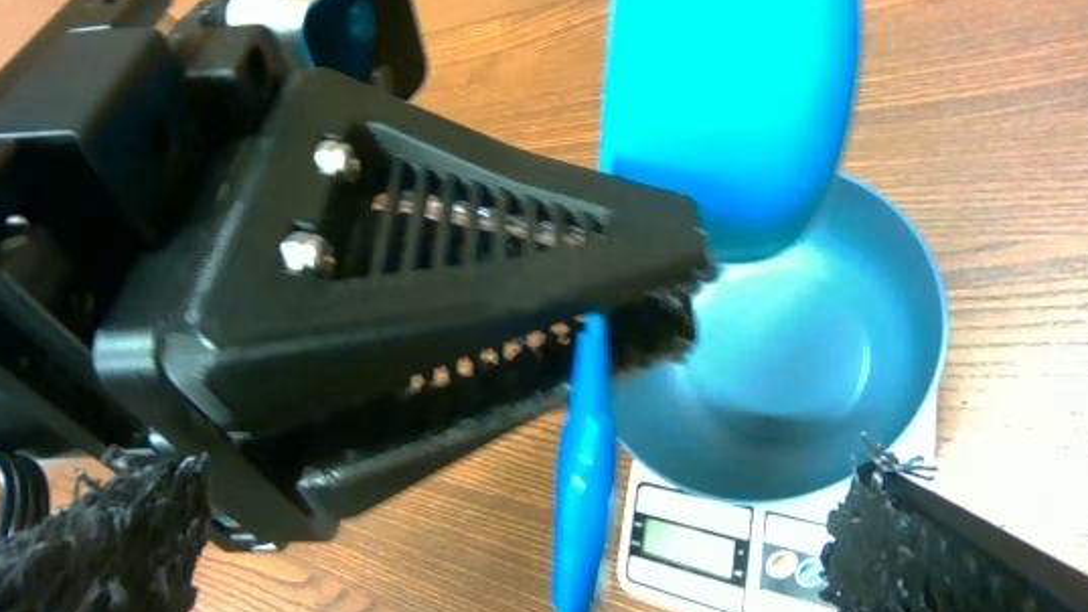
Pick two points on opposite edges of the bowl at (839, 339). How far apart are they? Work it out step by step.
Physical span ~ 15.2 cm
Edges: (679, 485), (924, 240)
Span in pixels = sqrt((924 - 679)**2 + (485 - 240)**2) = 346 px
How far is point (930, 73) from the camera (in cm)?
41.4
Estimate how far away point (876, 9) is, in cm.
45.3
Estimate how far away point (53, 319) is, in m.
0.084
